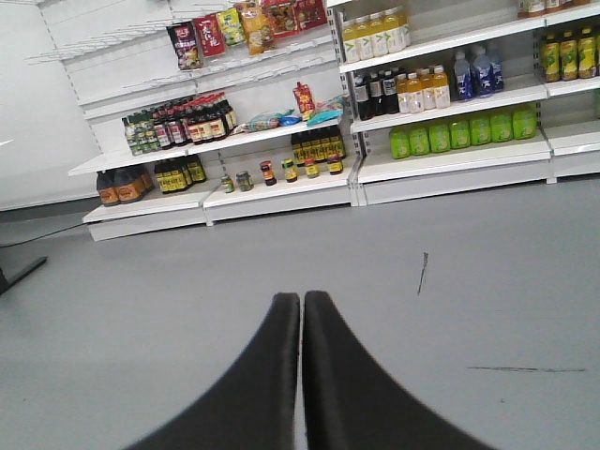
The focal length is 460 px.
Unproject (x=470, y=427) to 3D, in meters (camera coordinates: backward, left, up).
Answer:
(-1.137, -0.419, -0.526)

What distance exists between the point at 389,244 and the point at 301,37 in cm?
126.2

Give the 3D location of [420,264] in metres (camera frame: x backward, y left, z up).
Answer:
(-1.815, -0.480, -0.213)

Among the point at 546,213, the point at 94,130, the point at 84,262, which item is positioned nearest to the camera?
the point at 546,213

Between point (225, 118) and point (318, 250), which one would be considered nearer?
point (318, 250)

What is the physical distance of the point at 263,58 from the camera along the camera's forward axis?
2625 mm

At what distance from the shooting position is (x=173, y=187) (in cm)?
299.9

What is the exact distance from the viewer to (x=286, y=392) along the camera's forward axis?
7.4 cm

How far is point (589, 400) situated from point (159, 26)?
265.6 centimetres

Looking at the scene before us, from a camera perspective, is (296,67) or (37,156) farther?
(37,156)

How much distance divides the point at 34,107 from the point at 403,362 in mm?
3074

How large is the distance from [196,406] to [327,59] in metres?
2.63

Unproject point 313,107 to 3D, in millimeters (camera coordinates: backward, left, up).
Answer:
(-2635, -92, 586)

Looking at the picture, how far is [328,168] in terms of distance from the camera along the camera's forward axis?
2.56 m

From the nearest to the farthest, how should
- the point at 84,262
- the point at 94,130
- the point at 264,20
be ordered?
the point at 264,20
the point at 84,262
the point at 94,130

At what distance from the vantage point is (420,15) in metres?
2.34

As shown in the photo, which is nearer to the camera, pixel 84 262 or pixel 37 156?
pixel 84 262

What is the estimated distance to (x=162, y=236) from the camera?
2.79 m

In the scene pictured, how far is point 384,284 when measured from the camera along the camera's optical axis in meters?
1.76

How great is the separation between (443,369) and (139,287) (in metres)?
1.52

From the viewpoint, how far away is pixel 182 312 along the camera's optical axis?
1.96 meters

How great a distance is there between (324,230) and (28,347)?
1.41m

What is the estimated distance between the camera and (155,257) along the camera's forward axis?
8.380 ft
